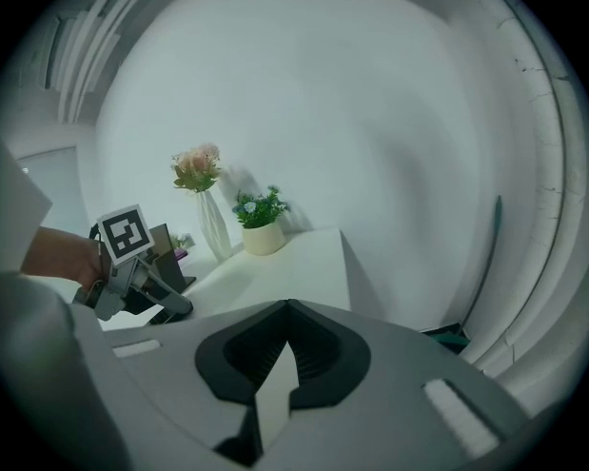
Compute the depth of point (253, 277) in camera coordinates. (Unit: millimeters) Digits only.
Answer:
295
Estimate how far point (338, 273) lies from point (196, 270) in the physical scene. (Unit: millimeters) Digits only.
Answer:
398
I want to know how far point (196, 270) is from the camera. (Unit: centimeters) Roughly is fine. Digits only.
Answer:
38
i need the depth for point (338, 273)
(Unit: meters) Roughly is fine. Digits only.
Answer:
0.25
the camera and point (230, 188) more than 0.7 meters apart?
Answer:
Nope.
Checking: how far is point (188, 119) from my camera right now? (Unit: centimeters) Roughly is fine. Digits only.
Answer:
41
